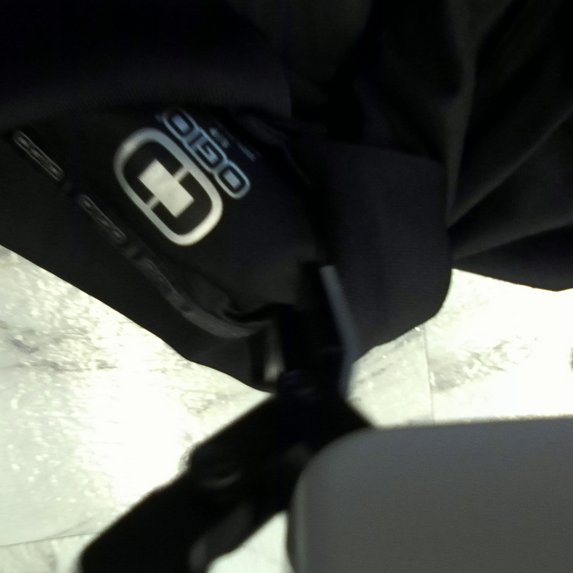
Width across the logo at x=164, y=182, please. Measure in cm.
About 2.4 centimetres.

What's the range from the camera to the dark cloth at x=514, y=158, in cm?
About 18.4 centimetres.

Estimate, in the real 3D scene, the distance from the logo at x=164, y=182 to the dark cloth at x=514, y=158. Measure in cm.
About 11.2 centimetres.

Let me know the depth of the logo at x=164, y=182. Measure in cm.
About 17.9 centimetres.

